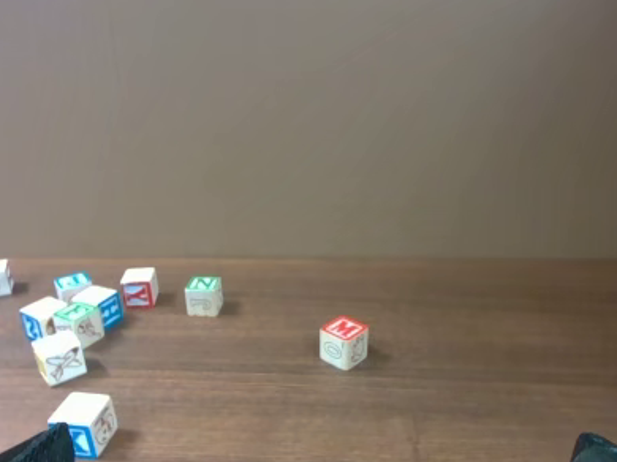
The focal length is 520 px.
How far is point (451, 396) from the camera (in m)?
0.40
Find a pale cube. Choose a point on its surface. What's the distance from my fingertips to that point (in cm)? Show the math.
Where the fingertips would meet: pixel (320, 457), depth ≈ 9.5 cm
Pale cube: pixel (84, 412), depth ≈ 33.8 cm
Forward = object depth - fingertip depth = 33.8 - 9.5 = 24.3 cm
Right of the fingertips ≈ -15.6 cm
Down from the fingertips ≈ 6.0 cm
Distance = √(forward² + right² + down²) = √(24.3² + (-15.6)² + 6.0²) = 29.5 cm
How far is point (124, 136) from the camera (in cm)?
57.8
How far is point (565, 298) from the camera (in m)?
0.54
